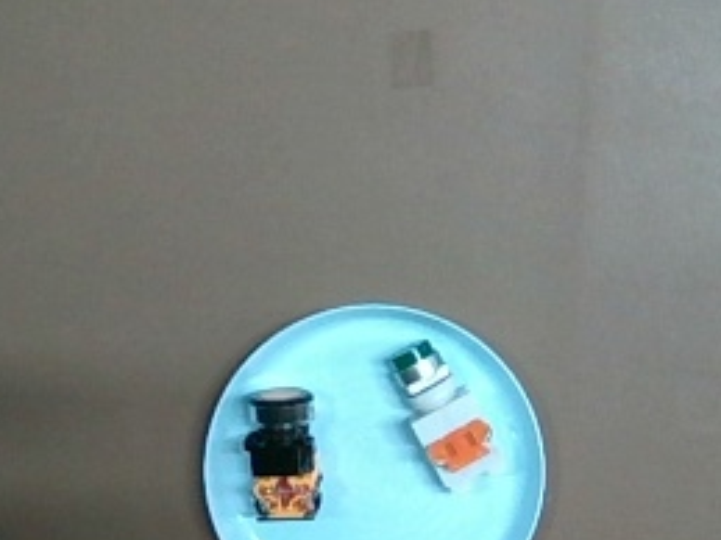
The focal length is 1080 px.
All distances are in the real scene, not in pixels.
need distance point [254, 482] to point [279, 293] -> The distance is about 10.2 cm.
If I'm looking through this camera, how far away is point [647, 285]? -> Roughly 57.8 cm from the viewpoint.
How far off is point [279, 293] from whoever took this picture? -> Depth: 58.6 cm.
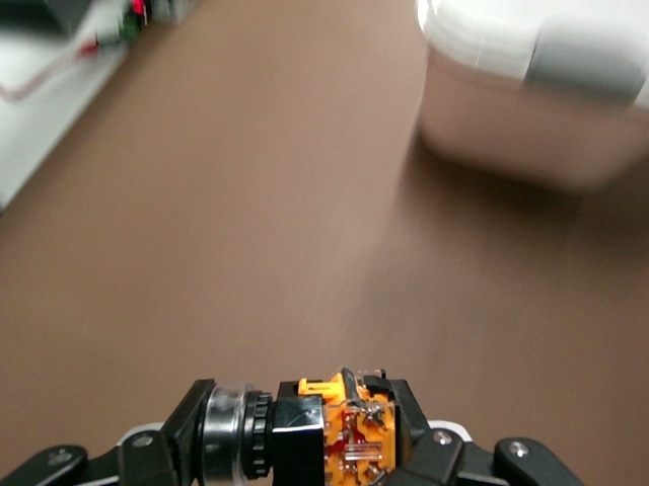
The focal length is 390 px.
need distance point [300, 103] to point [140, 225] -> The distance is about 21.2 cm.
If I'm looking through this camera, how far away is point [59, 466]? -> Roughly 9.9 cm from the viewpoint.
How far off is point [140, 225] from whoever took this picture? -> Depth: 37.9 cm.
